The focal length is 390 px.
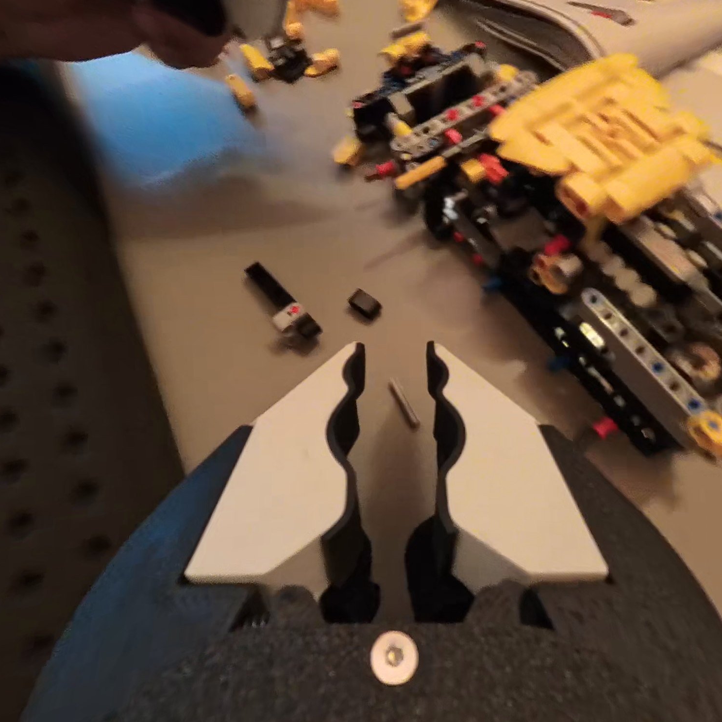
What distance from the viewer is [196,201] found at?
0.235 metres

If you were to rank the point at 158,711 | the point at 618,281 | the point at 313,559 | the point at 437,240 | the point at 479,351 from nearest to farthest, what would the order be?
the point at 158,711, the point at 313,559, the point at 618,281, the point at 479,351, the point at 437,240

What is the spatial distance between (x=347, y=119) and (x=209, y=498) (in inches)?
9.55

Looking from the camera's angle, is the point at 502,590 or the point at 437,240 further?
the point at 437,240

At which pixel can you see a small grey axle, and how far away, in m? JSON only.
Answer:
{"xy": [403, 402], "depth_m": 0.169}

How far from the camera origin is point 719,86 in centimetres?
21.3

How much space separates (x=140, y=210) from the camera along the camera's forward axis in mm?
236

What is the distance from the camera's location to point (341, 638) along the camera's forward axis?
0.049 m

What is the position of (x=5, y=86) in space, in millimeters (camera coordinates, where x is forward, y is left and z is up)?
(259, 199, 155)

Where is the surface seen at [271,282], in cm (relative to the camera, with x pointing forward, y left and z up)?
(19.7, 4.1, 3.7)

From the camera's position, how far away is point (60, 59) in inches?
9.29

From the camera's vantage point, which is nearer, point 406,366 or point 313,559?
point 313,559

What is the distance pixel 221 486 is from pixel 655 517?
162mm

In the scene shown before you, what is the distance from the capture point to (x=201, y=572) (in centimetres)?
6.4

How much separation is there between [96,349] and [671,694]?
211 millimetres

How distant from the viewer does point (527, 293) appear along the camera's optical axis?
168 mm

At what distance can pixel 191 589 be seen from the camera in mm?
62

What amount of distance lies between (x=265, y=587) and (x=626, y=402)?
0.147 metres
